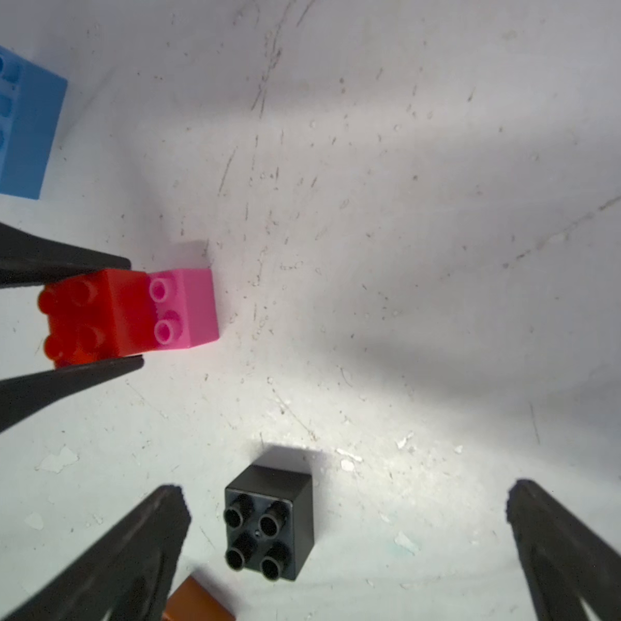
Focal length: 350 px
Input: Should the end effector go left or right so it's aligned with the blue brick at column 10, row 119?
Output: left
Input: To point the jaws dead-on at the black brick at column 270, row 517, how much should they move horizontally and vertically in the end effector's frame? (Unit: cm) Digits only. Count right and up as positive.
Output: -2.8, -3.9
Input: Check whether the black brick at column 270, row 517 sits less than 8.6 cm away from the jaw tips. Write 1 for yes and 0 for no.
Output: 1
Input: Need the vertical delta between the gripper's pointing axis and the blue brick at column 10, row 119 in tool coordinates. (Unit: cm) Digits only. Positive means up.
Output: 8.7
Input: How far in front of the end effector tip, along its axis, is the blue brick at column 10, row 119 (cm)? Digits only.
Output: 12.7
